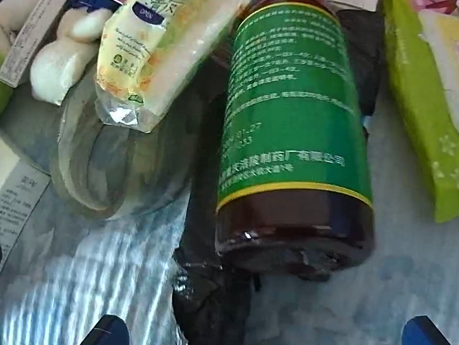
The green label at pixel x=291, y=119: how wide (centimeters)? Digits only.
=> 4.5
